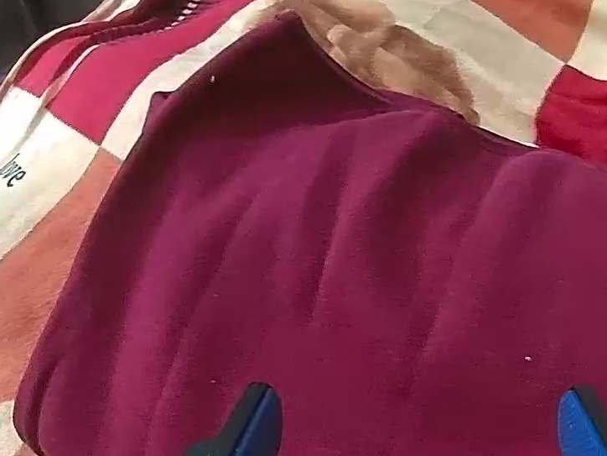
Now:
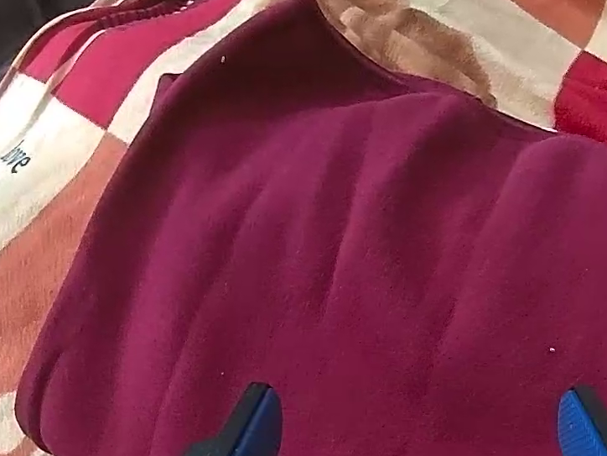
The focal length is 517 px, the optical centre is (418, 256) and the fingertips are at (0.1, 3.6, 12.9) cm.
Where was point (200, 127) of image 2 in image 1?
[192, 141]
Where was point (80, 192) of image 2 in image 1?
[74, 206]
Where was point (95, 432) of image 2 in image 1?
[91, 436]
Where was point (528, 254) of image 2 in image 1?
[509, 263]
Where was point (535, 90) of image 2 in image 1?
[517, 105]
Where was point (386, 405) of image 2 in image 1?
[373, 407]
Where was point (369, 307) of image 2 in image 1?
[355, 315]
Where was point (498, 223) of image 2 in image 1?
[480, 234]
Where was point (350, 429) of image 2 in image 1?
[339, 430]
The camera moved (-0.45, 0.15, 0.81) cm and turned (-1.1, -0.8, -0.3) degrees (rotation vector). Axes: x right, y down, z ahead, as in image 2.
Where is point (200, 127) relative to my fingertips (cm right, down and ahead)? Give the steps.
Same point in image 1: (192, 141)
Lens distortion: too large to triangulate
Depth ≈ 22.0 cm
Right of the camera ≈ -10.2 cm
Down from the camera ≈ -6.0 cm
Offset = (right, down, depth) - fingertips = (-10.2, -6.0, 22.0) - (0.1, 3.6, 12.9) = (-10.3, -9.6, 9.1) cm
Between the fingers? no
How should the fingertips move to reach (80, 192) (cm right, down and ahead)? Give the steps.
Same point in image 1: (74, 206)
Lens distortion: too large to triangulate
Depth ≈ 26.3 cm
Right of the camera ≈ -20.5 cm
Down from the camera ≈ -3.9 cm
Offset = (right, down, depth) - fingertips = (-20.5, -3.9, 26.3) - (0.1, 3.6, 12.9) = (-20.6, -7.5, 13.4) cm
Between the fingers? no
